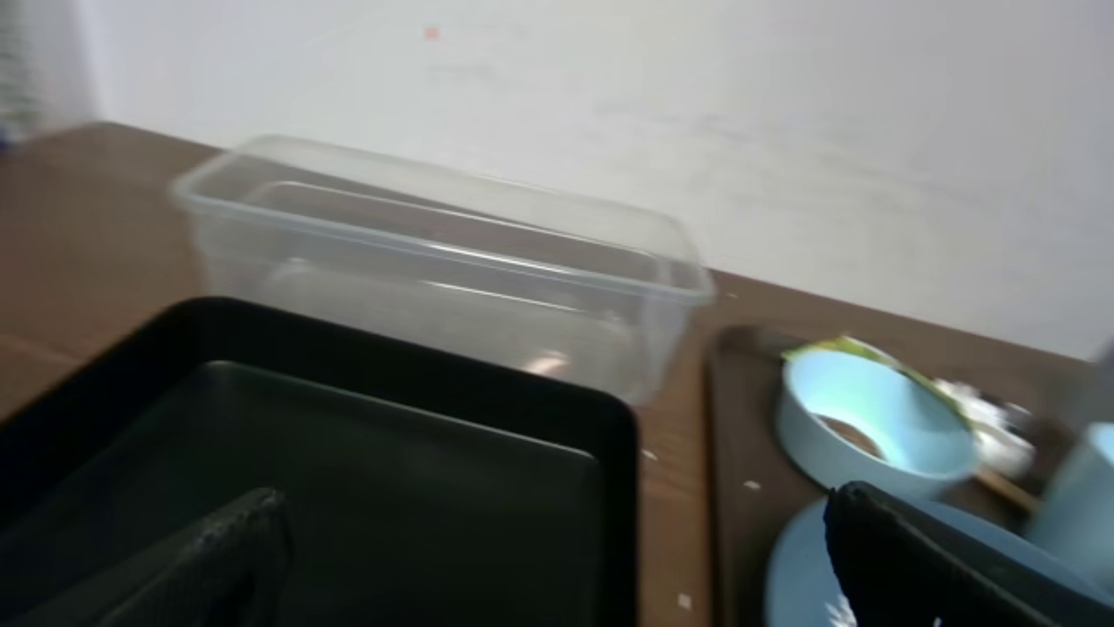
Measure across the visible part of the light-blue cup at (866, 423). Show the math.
Real span ≈ 11.9 cm
Endpoints: (779, 412), (973, 437)
Span in the image = √((973 - 779)² + (437 - 412)²) = 196 px
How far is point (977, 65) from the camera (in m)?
0.502
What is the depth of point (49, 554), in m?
0.232
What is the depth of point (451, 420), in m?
0.342
